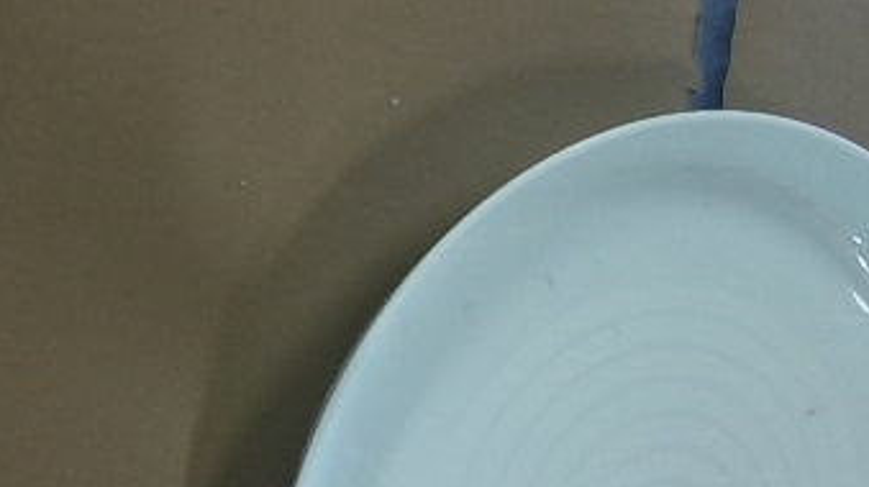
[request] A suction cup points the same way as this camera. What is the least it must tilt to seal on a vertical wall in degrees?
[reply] 63°
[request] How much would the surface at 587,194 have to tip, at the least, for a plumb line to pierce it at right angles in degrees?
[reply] 36°
